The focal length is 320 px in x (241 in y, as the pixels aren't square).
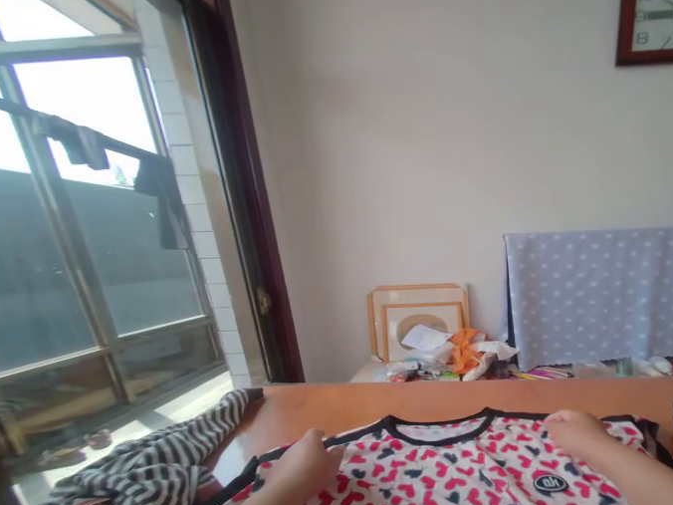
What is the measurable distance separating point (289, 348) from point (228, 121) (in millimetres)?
1137

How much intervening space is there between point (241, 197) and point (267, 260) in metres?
0.31

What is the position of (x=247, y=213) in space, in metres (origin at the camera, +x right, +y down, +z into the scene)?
(-0.300, -0.173, 1.396)

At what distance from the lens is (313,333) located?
5.966 feet

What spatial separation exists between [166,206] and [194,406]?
74.44 inches

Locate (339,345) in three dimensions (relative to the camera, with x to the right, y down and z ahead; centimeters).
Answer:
(0.3, 72.2, 187.4)

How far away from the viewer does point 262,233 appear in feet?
4.72

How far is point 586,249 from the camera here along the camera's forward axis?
3.464 feet

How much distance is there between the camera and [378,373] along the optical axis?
134.5cm

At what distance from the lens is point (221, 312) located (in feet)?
5.16

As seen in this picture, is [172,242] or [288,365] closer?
[288,365]

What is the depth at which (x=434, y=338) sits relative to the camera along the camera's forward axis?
4.329ft

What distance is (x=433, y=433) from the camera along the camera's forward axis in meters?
0.48

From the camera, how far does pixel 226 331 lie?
5.155 feet

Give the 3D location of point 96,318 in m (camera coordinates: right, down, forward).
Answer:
(-1.646, 0.679, 2.850)

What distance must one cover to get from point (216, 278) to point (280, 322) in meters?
0.35

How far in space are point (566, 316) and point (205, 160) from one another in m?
1.55

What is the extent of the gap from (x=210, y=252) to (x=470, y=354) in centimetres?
117.8

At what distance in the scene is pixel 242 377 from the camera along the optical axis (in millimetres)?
1586
